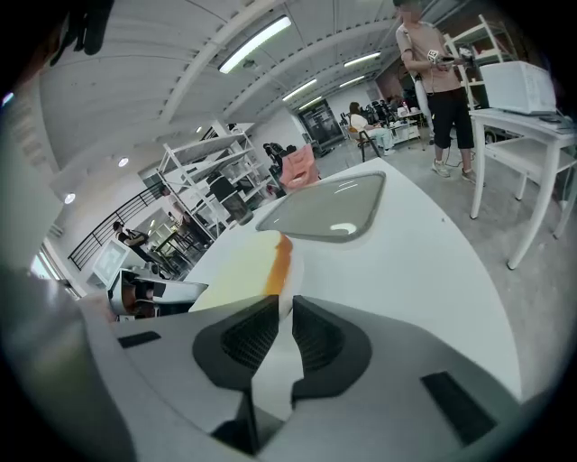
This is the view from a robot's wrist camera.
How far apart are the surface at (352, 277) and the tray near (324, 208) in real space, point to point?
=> 7.8 in.
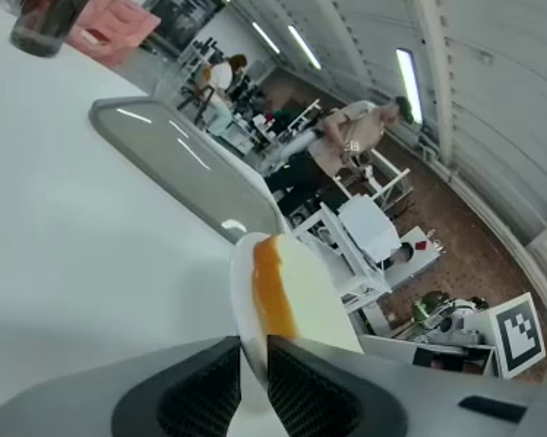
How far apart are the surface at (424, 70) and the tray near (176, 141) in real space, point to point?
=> 140.1 in.
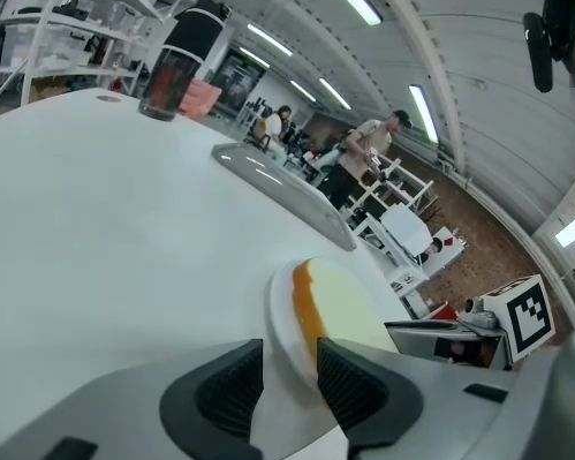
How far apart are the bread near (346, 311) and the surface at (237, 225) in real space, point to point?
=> 5.6 in.
